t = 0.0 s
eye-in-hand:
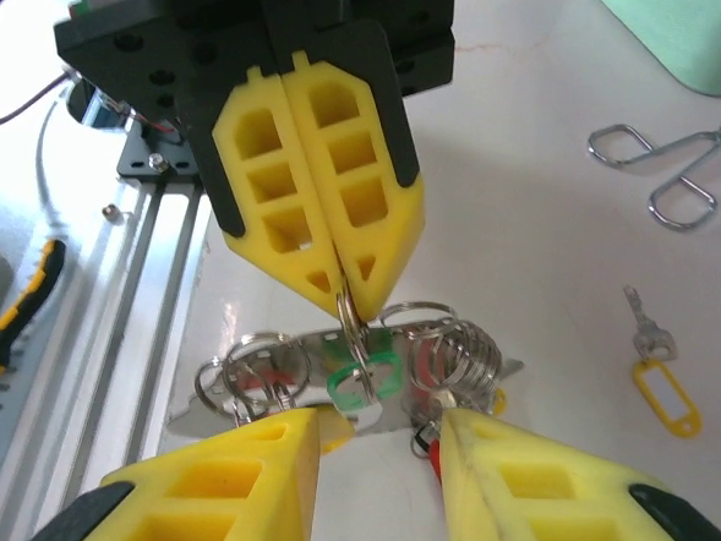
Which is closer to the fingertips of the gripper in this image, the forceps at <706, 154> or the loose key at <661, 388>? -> the loose key
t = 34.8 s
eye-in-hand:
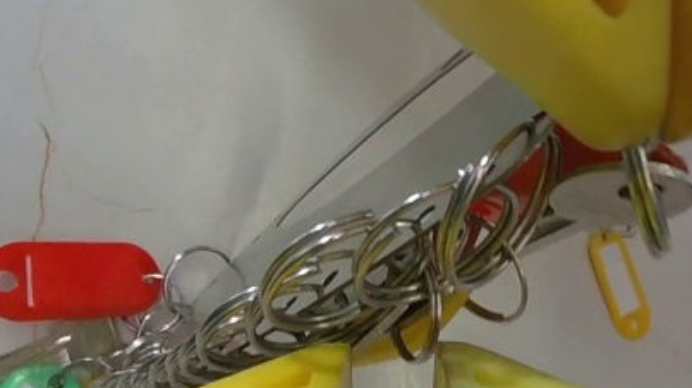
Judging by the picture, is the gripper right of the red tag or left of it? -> right
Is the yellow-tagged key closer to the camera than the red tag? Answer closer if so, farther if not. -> farther
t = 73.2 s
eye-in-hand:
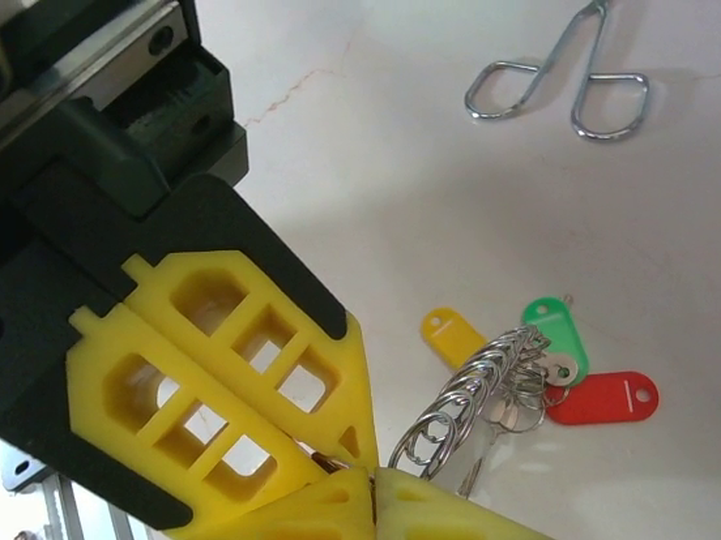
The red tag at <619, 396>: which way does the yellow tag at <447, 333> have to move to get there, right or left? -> right
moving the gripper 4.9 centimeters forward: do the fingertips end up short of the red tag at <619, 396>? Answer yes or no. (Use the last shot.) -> yes
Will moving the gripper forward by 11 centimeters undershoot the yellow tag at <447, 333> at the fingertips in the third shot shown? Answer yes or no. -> yes
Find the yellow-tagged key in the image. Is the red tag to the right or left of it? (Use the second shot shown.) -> left
